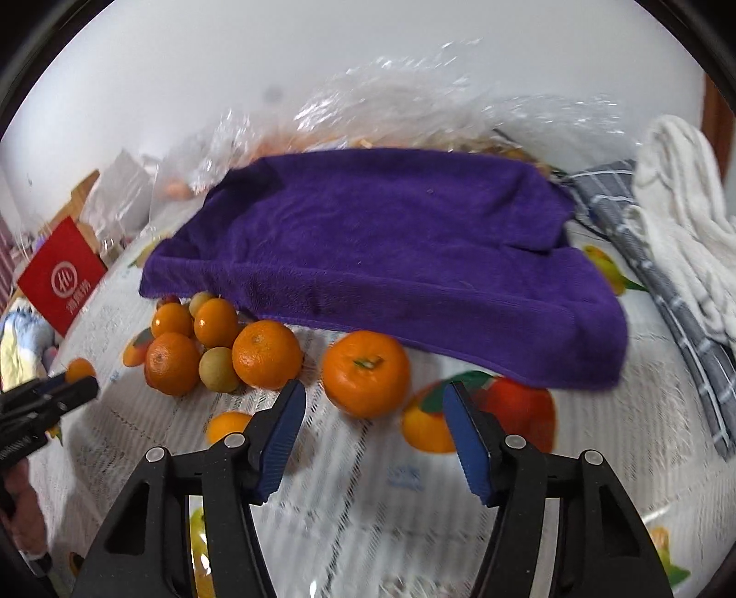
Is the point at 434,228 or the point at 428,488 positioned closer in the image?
the point at 428,488

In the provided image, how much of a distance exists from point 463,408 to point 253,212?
0.933ft

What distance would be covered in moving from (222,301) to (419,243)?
0.146 meters

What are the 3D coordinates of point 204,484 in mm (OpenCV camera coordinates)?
(-42, 43, 52)

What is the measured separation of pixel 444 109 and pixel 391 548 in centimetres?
38.8

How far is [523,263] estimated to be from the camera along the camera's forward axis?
179 mm

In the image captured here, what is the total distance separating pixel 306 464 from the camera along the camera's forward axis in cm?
12.3

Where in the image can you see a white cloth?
(690,221)

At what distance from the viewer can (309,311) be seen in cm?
16.7

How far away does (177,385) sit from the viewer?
13.9cm

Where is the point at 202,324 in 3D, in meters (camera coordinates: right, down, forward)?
(-0.109, 0.007, 0.156)

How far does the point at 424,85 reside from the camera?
0.858ft

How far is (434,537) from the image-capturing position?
9.5 cm

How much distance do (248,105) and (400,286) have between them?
466 mm

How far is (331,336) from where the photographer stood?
0.170 metres

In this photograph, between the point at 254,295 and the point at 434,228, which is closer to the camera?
the point at 254,295

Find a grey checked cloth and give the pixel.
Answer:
(644,258)

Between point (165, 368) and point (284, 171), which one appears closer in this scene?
point (165, 368)

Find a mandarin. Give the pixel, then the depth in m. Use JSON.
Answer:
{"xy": [366, 374], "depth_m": 0.118}

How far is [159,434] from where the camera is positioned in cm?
13.3
